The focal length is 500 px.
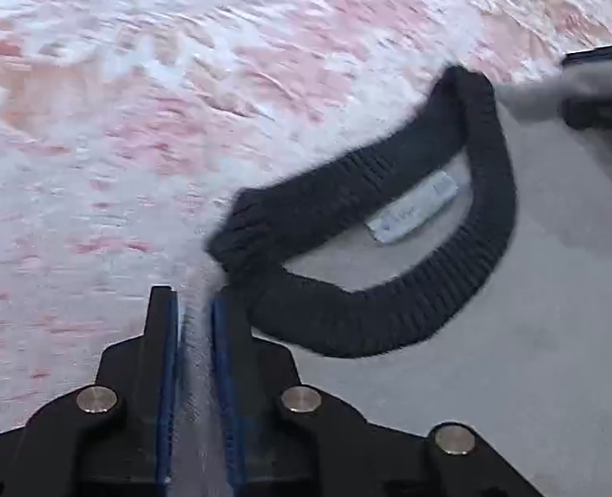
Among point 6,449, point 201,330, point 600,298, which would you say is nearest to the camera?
point 6,449

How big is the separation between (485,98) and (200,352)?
0.166 m

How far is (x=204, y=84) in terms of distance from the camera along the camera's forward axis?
193 mm

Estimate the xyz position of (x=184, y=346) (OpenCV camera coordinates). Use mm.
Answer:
(-32, 27, 131)

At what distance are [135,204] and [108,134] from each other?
33mm

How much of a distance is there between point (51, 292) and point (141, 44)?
0.401ft

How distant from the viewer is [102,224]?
0.149 meters

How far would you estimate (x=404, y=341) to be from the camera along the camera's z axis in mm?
149

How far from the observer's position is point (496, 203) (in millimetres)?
189

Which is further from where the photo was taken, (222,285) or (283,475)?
(222,285)

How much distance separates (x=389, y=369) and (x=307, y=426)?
70 millimetres

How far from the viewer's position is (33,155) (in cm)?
15.4

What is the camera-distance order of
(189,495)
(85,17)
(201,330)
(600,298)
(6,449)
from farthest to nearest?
(85,17)
(600,298)
(201,330)
(189,495)
(6,449)

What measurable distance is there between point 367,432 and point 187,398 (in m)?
0.061

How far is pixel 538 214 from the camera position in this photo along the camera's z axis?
194 millimetres

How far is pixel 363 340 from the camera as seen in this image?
146 millimetres

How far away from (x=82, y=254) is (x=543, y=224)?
0.570 ft

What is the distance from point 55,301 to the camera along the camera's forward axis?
132 millimetres

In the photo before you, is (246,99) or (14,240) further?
(246,99)

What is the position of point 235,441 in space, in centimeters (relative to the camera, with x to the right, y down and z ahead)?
(-1.0, 3.2, 7.8)

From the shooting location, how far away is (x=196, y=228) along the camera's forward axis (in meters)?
0.157

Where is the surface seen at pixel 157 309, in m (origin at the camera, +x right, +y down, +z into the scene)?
(-0.033, 0.014, 0.111)

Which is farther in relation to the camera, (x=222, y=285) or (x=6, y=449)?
(x=222, y=285)
